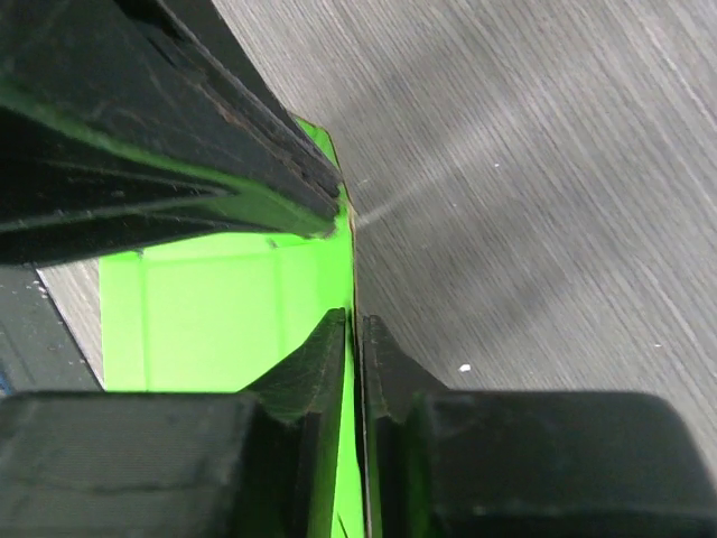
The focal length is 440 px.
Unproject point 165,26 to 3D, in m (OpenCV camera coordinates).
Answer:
(-0.030, -0.037, 0.066)

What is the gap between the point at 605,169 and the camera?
18.8 centimetres

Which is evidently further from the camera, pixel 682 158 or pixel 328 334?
pixel 682 158

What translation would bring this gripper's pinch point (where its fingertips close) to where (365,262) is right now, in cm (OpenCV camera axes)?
(0.5, -2.1, 6.6)

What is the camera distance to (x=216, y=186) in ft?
0.27

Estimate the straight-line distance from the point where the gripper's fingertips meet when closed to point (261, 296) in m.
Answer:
0.06

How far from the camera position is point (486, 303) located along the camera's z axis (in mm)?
204

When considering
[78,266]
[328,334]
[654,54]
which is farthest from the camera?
[78,266]

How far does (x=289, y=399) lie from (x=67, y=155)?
5.5cm

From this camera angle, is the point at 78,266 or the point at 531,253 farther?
the point at 78,266

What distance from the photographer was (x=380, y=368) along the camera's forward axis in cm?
9.5

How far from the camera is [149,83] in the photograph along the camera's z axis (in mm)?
60

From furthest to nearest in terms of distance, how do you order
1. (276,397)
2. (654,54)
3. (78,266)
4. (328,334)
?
(78,266)
(654,54)
(328,334)
(276,397)

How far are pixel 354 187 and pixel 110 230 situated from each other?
129 mm

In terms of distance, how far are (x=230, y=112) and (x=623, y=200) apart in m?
0.17

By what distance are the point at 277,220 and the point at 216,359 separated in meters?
0.12

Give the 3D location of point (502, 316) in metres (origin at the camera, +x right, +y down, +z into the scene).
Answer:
(0.066, 0.022, 0.203)

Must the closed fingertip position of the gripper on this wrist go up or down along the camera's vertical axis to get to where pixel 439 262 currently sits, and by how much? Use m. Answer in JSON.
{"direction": "up", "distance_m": 0.021}

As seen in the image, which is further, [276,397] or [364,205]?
[364,205]

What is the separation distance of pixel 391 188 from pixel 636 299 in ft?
0.39

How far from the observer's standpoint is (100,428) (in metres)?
0.03

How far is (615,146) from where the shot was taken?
187 millimetres

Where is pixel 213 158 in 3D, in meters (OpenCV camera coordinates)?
(-0.025, -0.018, 0.073)

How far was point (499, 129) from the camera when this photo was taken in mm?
196

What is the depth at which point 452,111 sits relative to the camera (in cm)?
20.0

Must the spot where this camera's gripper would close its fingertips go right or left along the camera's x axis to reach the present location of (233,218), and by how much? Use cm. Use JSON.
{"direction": "left", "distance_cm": 2.7}

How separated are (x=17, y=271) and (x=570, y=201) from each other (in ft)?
1.01
